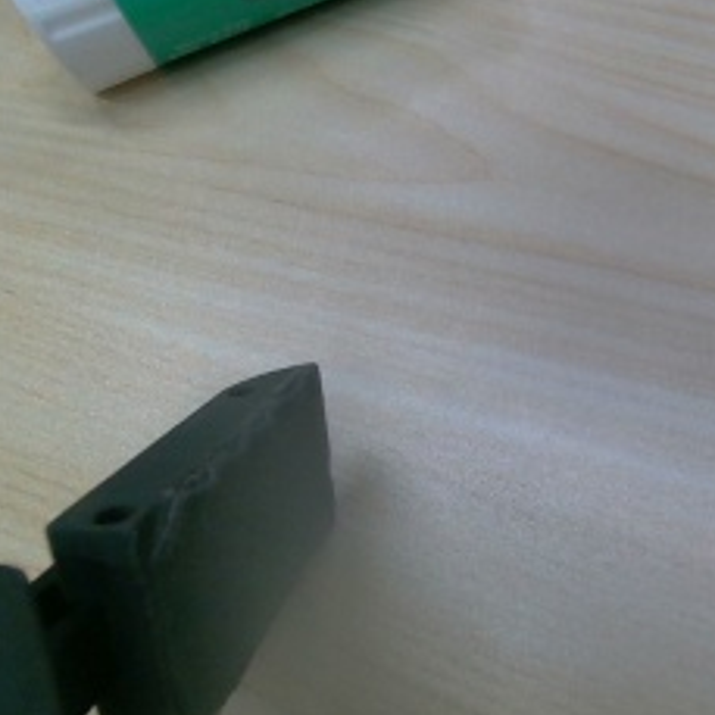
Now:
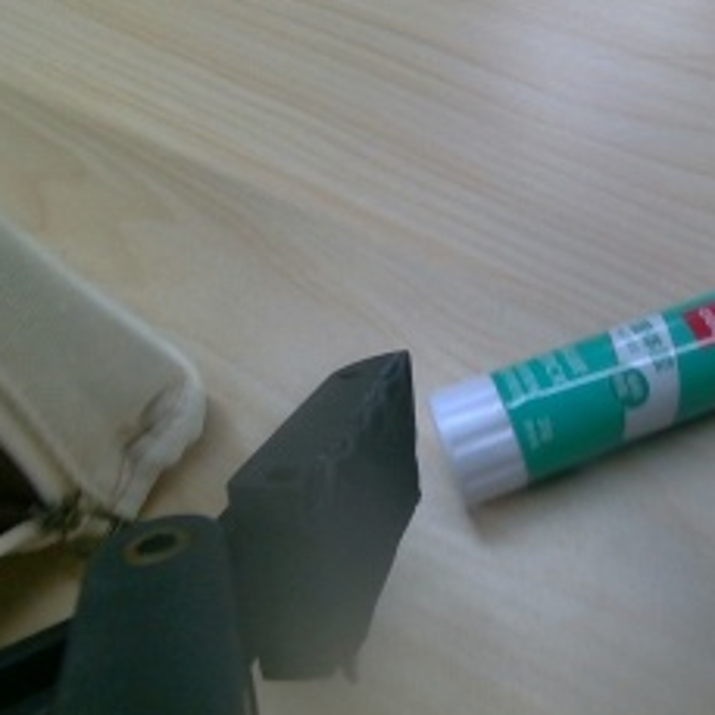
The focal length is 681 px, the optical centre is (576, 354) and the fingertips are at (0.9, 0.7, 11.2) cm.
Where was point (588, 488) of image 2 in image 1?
[230, 69]
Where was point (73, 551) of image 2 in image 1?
out of view
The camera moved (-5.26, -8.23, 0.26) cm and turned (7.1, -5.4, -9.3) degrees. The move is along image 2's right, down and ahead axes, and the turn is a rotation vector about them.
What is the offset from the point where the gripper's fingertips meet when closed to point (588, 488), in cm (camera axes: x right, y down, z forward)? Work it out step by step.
In image 1: (230, 69)
Lens distortion: small
With the camera's turn undone = (230, 69) rotated by (-7.1, 5.4, 9.3) degrees = (360, 130)
Disparity in y = 130 - 488 = -358 px
Pixels from centre = 130 - 354 = -224 px
Depth = (focal length * move down - pixels from centre * move ahead) / disparity = (681 * (-8.23) - (-224) * 0.26) / (-358) = (-5604.63 - (-58.24)) / (-358) = -5546.39 / (-358) = 15.5 cm
Right of the camera = (x - centre x) * depth / focal length = (588 - 576) * 15.5 / 681 = 0.3 cm
Down from the camera = (y - centre y) * depth / focal length = (488 - 354) * 15.5 / 681 = 3.0 cm
Offset = (right, down, depth) - fingertips = (0.3, 3.0, 15.5) - (0.9, 0.7, 11.2) = (-0.6, 2.3, 4.3) cm
Would closing now pinch that exact spot? no
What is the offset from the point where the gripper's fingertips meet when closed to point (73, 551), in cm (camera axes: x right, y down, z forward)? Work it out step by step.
In image 1: out of view, so can't triangulate
Estimated depth ≈ 14.4 cm
Right of the camera ≈ -10.8 cm
Down from the camera ≈ 4.2 cm
Offset = (right, down, depth) - fingertips = (-10.8, 4.2, 14.4) - (0.9, 0.7, 11.2) = (-11.7, 3.5, 3.2) cm
Would closing now pinch that exact spot? no
